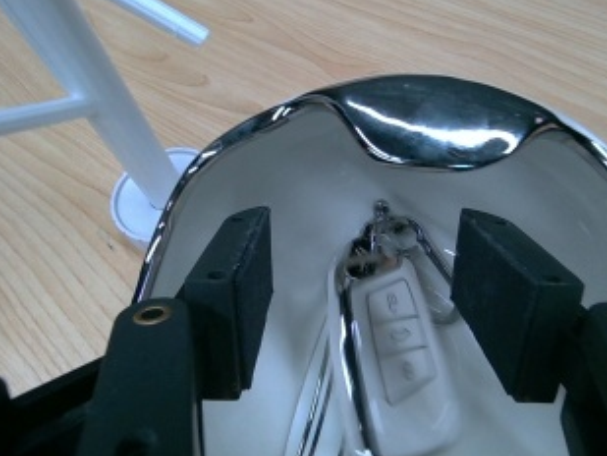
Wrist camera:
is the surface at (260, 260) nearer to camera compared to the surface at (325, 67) Yes.
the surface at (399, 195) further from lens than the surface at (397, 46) No.
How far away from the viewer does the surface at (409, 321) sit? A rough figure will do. 130 millimeters.
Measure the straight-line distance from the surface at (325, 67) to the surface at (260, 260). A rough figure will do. About 212 millimeters.
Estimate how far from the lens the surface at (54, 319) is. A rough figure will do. Around 211 millimeters.
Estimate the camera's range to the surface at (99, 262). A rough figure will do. 223 millimeters.
